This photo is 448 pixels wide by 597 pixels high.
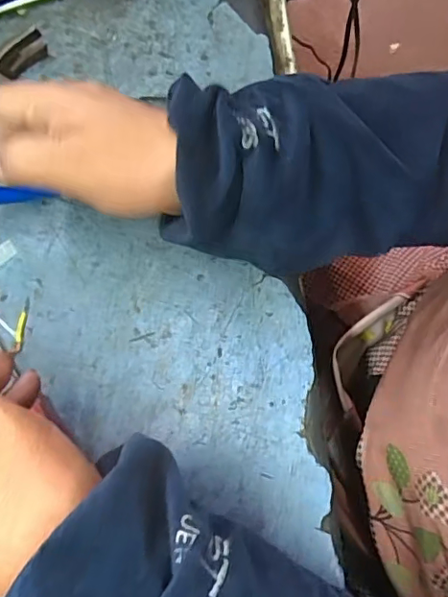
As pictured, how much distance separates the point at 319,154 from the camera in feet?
0.985

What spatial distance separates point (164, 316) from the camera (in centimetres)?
36.4

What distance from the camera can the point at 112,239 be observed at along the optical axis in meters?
0.386

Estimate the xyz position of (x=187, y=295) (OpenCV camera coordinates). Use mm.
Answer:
(-21, -2, 367)

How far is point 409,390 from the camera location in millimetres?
357

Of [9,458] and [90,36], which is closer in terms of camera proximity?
[9,458]

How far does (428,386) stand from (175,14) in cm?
34.8

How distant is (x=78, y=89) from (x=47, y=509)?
0.214 m

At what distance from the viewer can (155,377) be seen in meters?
0.352

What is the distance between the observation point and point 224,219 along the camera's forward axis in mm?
306

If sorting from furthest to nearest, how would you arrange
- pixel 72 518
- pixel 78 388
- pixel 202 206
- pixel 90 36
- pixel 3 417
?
pixel 90 36 > pixel 78 388 > pixel 202 206 > pixel 3 417 > pixel 72 518

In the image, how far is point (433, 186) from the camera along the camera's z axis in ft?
1.049

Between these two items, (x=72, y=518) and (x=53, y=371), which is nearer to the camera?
(x=72, y=518)

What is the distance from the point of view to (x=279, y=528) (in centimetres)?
31.4

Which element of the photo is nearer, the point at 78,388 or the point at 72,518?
the point at 72,518

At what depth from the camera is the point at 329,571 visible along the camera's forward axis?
303 millimetres

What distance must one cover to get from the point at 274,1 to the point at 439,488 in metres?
0.415

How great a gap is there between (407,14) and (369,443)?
1.387m

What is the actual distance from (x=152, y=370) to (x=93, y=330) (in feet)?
0.160

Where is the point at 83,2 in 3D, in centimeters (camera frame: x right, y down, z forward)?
(-11.1, -24.3, 46.1)

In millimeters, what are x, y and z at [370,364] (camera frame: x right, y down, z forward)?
(137, 60, 489)

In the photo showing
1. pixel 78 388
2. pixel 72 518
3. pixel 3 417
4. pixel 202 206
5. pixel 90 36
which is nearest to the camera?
pixel 72 518

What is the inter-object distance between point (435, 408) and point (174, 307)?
18.0cm
